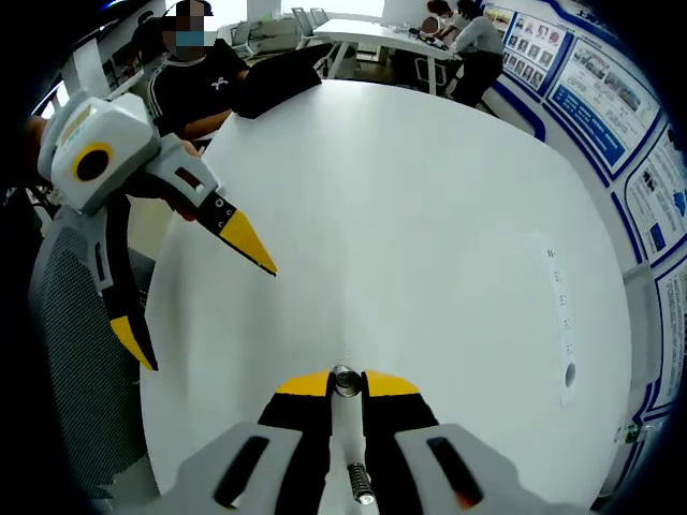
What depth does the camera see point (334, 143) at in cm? Approximately 31.2 cm.
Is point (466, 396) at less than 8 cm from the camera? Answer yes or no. No
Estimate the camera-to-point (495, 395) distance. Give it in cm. 18.4 cm from the camera.
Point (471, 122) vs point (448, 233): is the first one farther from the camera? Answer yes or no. Yes
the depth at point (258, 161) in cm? It's roughly 28.6 cm from the lens.
